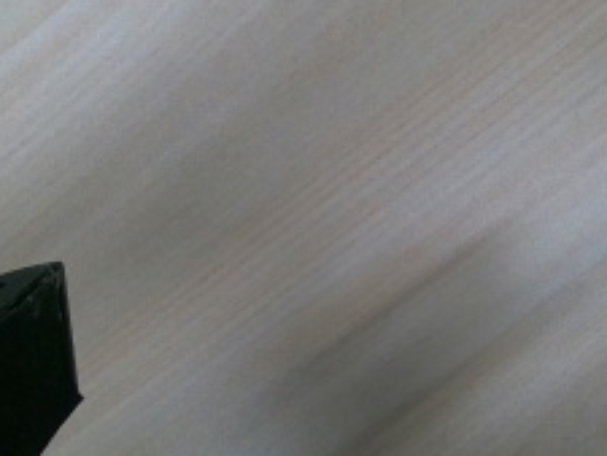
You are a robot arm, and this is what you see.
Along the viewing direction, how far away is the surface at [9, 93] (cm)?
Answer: 14.1 centimetres
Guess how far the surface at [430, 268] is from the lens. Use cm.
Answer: 13.8 centimetres
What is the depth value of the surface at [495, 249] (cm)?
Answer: 13.7 centimetres
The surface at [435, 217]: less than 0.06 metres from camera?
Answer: No
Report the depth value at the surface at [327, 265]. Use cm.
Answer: 13.9 centimetres
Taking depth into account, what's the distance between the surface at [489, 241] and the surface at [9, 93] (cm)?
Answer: 11.9 centimetres
